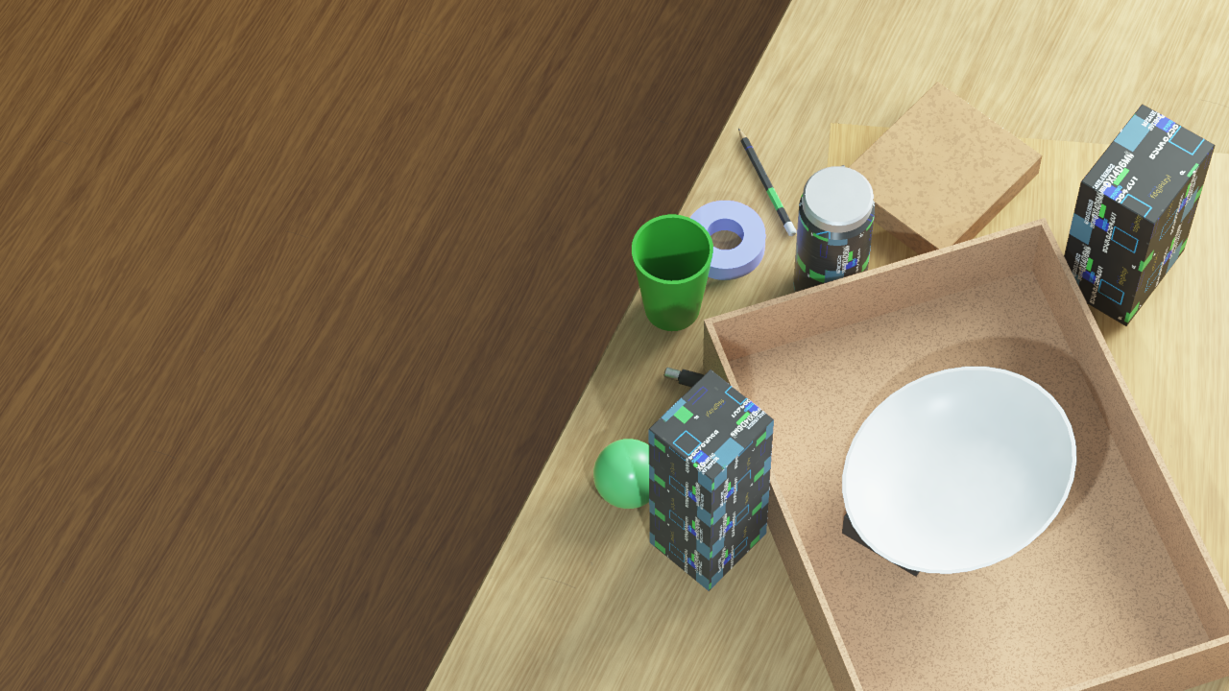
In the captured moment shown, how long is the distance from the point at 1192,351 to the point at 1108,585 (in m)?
0.23

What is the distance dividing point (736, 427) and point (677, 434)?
0.04 meters

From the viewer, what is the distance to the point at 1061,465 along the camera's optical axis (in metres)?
2.26

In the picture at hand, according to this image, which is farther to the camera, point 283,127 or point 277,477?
point 283,127

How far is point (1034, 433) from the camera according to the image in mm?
2296

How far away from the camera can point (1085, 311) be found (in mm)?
2353

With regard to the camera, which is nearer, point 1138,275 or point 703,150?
point 1138,275

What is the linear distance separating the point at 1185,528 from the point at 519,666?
53.4 cm

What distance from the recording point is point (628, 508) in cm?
233.2

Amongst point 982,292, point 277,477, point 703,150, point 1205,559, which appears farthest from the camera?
point 703,150

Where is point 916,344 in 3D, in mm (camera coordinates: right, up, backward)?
(253, 1, -2423)

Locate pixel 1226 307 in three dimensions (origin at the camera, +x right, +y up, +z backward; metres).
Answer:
(0.517, 0.032, -2.440)

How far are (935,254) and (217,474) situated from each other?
111.4cm

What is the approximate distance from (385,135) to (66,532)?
0.62m

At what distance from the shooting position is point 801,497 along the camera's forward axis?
2.35 meters

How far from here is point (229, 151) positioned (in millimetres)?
3430

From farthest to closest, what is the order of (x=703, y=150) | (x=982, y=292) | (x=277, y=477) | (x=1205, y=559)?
(x=703, y=150) → (x=277, y=477) → (x=982, y=292) → (x=1205, y=559)

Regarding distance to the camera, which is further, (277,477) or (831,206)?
(277,477)

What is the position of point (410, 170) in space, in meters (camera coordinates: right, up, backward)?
(-0.241, 0.207, -3.413)

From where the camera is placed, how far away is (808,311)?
2.39 metres

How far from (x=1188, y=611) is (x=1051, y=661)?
119 millimetres

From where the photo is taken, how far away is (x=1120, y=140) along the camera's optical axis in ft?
7.64

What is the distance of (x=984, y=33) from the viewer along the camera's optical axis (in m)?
2.58
